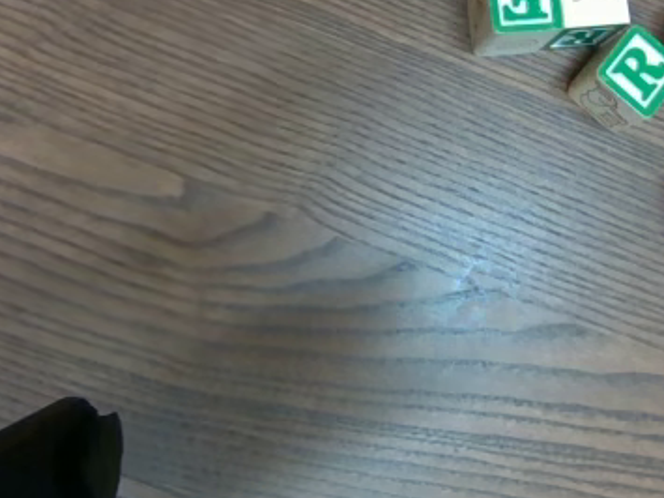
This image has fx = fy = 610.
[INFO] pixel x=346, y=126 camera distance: 0.263 metres
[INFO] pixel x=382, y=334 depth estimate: 0.262 metres
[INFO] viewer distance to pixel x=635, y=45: 0.234 metres
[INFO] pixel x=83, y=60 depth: 0.260 metres
